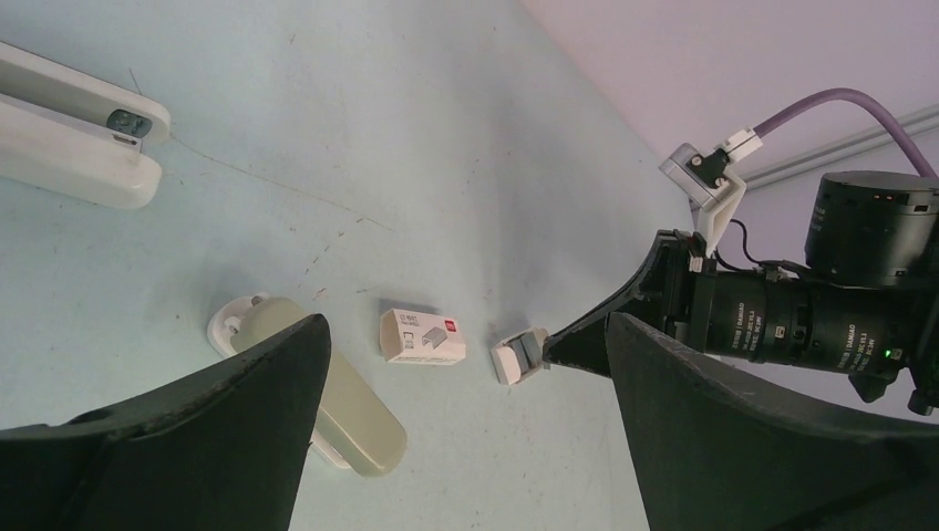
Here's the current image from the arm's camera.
width across the small cardboard staple box: 31 millimeters
the small cardboard staple box range from camera: 293 millimeters
